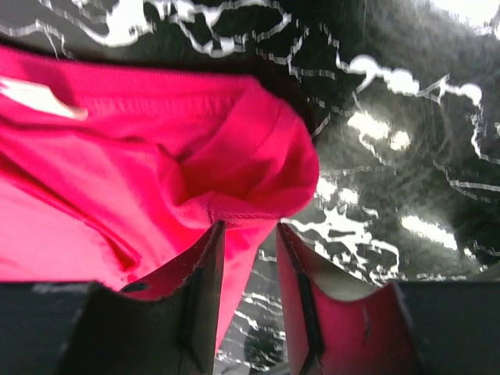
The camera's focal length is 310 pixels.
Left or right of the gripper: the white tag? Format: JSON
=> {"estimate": "left"}
